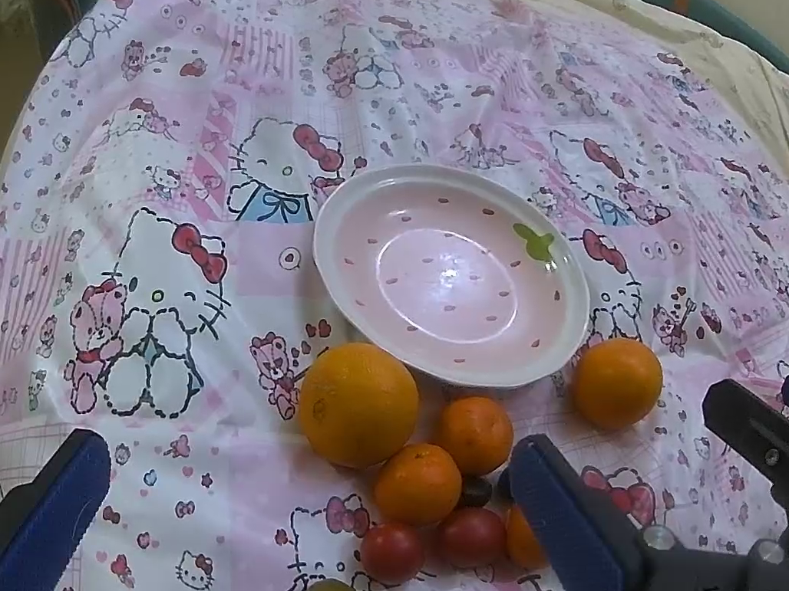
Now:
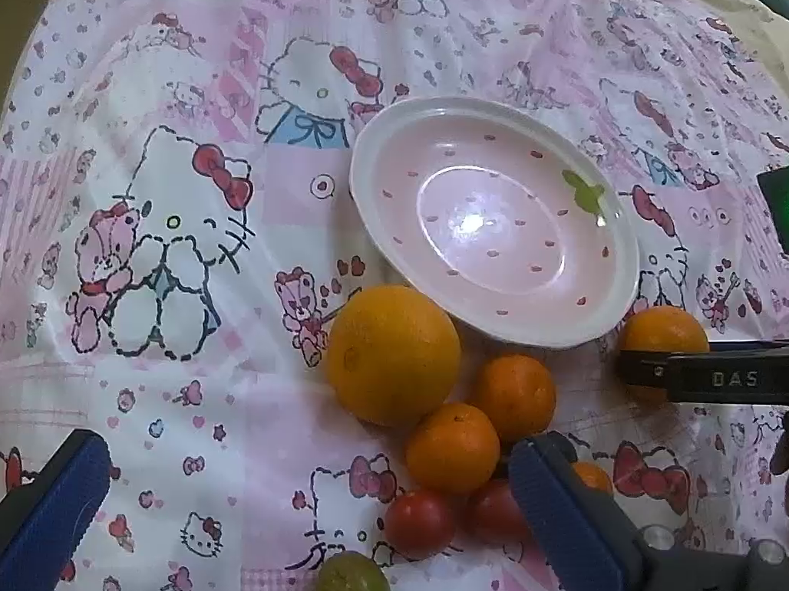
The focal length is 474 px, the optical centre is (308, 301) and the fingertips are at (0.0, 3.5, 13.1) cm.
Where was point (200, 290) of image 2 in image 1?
[184, 356]
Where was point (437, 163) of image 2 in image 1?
[394, 229]
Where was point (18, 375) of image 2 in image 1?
[20, 436]
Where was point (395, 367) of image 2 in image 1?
[359, 415]
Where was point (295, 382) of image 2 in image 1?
[272, 434]
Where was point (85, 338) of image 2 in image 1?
[83, 401]
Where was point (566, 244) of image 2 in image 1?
[519, 293]
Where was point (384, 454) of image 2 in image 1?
[357, 494]
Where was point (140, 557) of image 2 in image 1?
out of view
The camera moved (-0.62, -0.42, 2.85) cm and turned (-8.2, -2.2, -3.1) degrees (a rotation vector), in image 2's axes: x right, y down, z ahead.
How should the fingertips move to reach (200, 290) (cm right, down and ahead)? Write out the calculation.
In image 1: (184, 356)
Lens distortion: small
With the camera's turn undone = (184, 356) rotated by (8.2, 2.2, 3.1) degrees = (203, 282)
Disparity in y = 282 - 290 = -8 px, too small to triangulate
Depth ≈ 21.8 cm
Right of the camera = (x - centre x) * depth / focal length = (200 - 308) * 21.8 / 474 = -5.0 cm
Down from the camera = (y - centre y) * depth / focal length = (290 - 301) * 21.8 / 474 = -0.5 cm
From the fingertips = (right, down, depth) - fingertips = (-5.0, -0.5, 21.8) - (0.0, 3.5, 13.1) = (-5.0, -4.0, 8.7) cm
Would the fingertips close on that exact spot? no
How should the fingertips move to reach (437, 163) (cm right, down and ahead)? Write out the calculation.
In image 1: (394, 229)
Lens distortion: too large to triangulate
Depth ≈ 30.7 cm
Right of the camera ≈ 8.9 cm
Down from the camera ≈ -9.5 cm
From the fingertips = (right, down, depth) - fingertips = (8.9, -9.5, 30.7) - (0.0, 3.5, 13.1) = (8.9, -13.0, 17.6) cm
Would the fingertips close on that exact spot? no
